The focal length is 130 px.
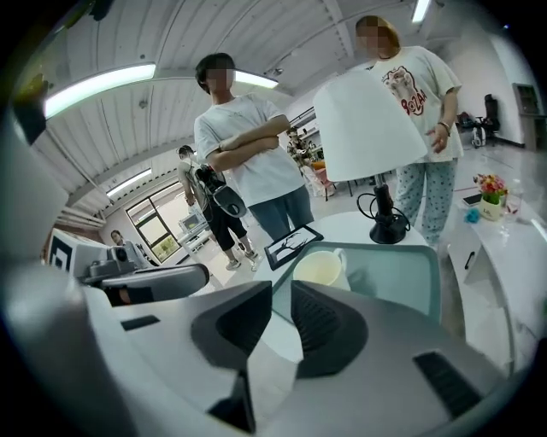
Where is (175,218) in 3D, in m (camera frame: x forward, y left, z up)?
(3.726, 3.410, -0.024)

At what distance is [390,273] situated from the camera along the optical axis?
0.20 m

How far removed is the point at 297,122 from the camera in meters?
3.23

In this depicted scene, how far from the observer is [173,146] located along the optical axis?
92.72 inches

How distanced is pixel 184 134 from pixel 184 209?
252.2 centimetres

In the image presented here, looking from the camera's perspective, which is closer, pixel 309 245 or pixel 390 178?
pixel 309 245

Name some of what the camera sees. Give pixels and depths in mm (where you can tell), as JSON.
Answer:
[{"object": "tray", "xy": [402, 274]}, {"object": "cup", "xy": [318, 268], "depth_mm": 220}]

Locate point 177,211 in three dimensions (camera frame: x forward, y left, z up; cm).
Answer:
(378.2, 338.5, 21.0)

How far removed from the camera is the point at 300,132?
3.57m

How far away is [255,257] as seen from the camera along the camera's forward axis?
6.212 ft

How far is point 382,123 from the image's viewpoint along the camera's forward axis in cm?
13.2

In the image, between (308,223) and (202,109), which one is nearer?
(308,223)

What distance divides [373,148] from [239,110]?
2.142 feet

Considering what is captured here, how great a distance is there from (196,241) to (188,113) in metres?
2.56

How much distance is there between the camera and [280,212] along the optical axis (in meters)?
0.70

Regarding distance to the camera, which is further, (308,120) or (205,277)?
(308,120)

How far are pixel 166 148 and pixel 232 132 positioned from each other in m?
3.12

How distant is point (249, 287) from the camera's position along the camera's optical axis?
0.09 metres
